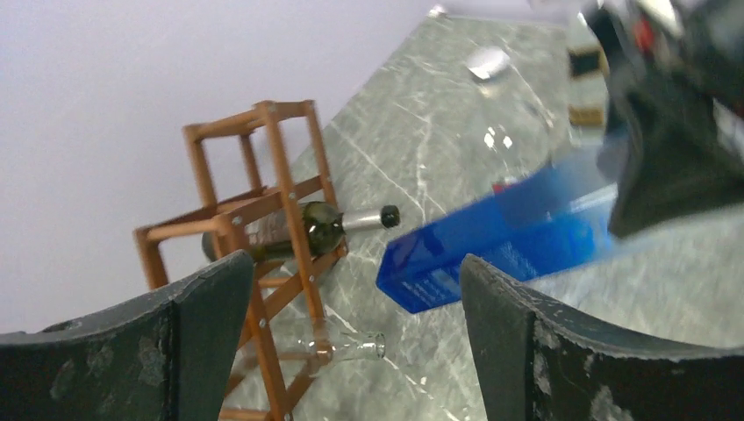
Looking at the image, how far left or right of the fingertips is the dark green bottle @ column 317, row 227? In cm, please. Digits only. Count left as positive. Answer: +6.6
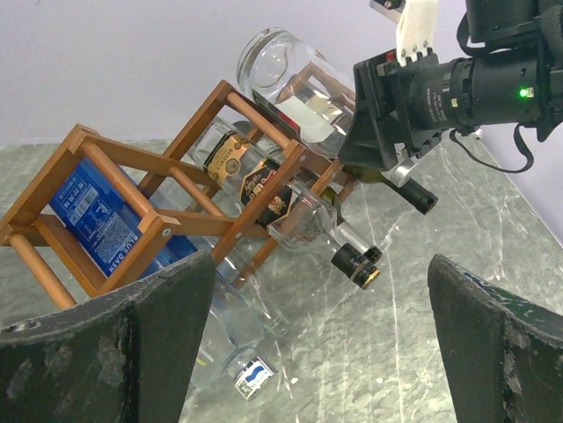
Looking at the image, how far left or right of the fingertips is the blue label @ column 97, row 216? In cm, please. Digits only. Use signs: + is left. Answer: +22.1
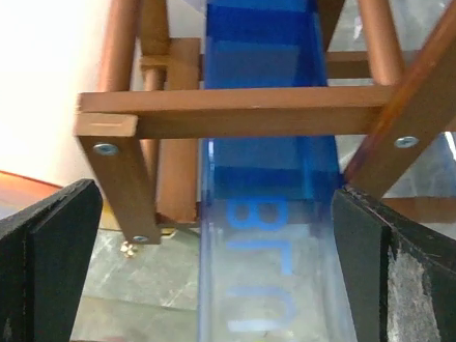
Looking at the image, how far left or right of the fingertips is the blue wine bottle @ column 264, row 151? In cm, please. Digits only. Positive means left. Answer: -1.9
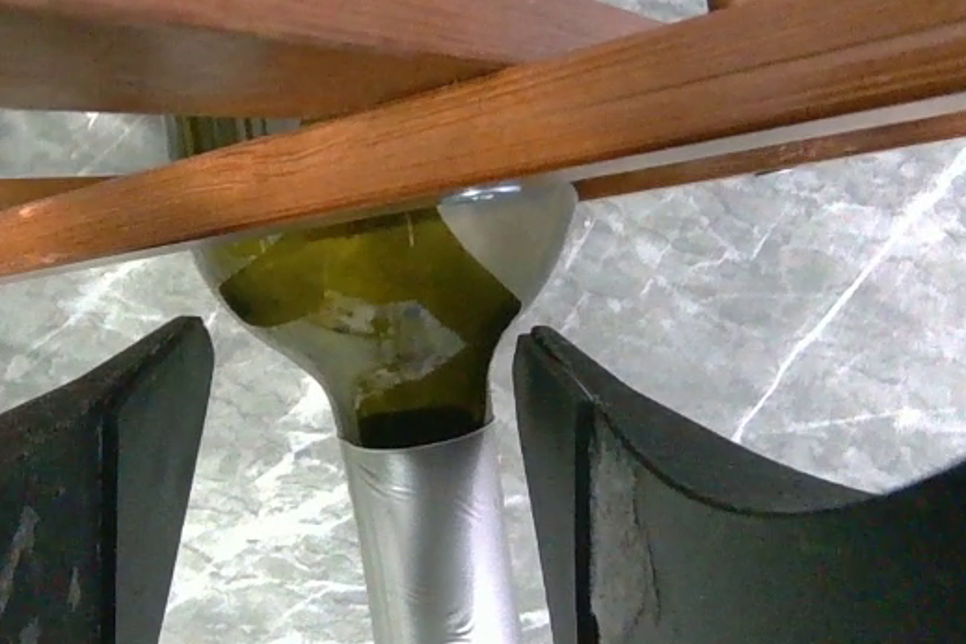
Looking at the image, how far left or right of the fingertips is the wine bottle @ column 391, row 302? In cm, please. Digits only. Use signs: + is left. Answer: -0.5
